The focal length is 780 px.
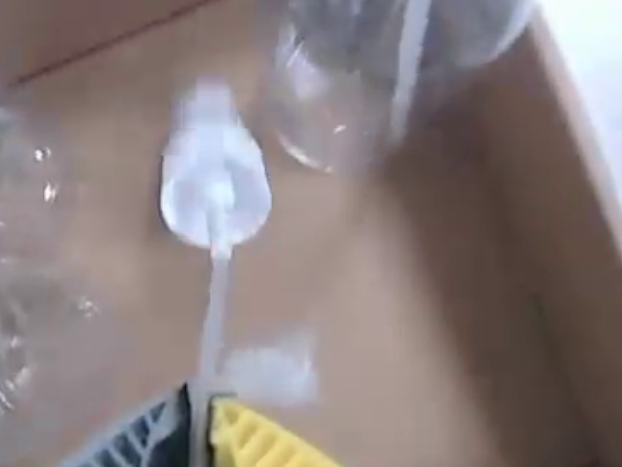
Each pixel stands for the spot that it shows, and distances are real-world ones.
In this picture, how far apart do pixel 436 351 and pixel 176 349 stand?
0.202ft

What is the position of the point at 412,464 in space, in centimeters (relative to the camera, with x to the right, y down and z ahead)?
(2.4, 5.5, 18.5)

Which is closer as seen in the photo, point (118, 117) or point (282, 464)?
point (282, 464)

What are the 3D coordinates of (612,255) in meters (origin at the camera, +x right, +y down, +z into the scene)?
(0.054, 0.004, 0.145)

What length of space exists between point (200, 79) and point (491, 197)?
7.3 cm

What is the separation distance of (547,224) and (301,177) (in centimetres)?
5.4

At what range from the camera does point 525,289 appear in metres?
0.189

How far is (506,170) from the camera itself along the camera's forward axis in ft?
0.582

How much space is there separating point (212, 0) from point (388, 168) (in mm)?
56

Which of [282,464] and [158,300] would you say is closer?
[282,464]

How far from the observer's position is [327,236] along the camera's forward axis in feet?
0.597

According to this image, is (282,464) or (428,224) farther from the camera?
(428,224)

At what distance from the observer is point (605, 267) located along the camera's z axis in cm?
14.9

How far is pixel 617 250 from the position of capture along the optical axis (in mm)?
142

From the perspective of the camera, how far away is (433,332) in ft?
0.610

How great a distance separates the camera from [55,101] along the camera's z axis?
17.6 centimetres

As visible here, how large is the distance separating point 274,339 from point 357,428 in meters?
0.029

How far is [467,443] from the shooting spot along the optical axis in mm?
186

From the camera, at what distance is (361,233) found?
0.183 metres

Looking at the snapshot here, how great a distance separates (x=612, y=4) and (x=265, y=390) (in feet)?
0.389

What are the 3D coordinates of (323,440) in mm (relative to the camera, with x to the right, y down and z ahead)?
(3, 49, 183)
